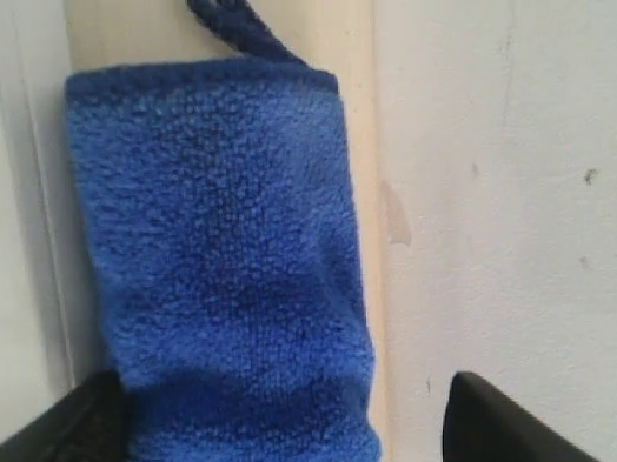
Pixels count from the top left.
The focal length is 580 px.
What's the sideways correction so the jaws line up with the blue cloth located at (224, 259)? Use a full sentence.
In the left-right direction, the blue cloth located at (224, 259) is displaced from the claw by 12 mm to the left.
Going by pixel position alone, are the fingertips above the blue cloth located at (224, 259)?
No.
